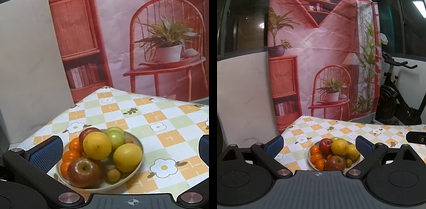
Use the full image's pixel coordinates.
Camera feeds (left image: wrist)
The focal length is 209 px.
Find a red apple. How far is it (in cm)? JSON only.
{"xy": [84, 169], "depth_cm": 35.9}
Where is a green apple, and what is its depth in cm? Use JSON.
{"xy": [116, 135], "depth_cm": 42.7}
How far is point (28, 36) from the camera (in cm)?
114.3
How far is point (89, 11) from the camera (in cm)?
89.0
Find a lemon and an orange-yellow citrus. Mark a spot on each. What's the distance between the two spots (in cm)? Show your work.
Lemon: at (128, 157), depth: about 38.4 cm
Orange-yellow citrus: at (97, 145), depth: about 36.8 cm
Difference in the image plane: about 6.2 cm
Depth difference = 38.4 - 36.8 = 1.6 cm
Distance = sqrt(difference in the image plane^2 + depth difference^2) = sqrt(6.2^2 + 1.6^2) = 6.4 cm
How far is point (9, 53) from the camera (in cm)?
115.5
